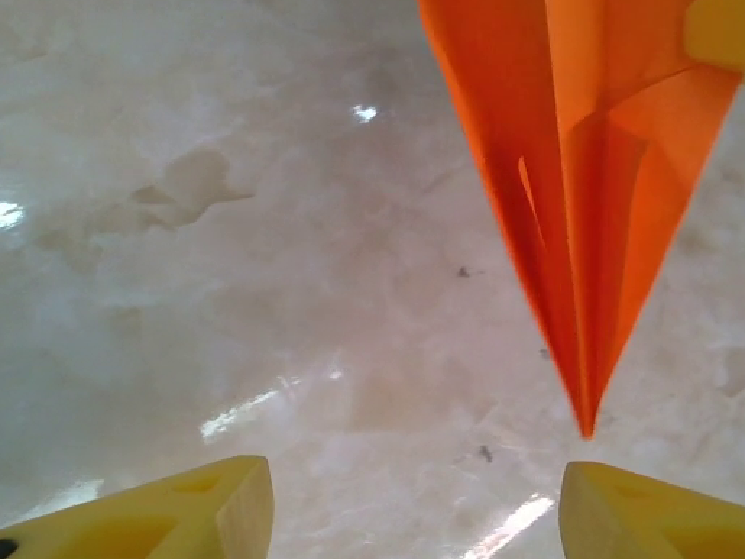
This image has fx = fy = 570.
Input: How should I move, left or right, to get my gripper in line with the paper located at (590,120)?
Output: right
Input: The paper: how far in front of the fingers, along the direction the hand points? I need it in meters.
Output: 0.099 m
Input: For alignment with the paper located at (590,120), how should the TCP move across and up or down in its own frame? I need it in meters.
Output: 0.050 m to the right / 0.041 m up
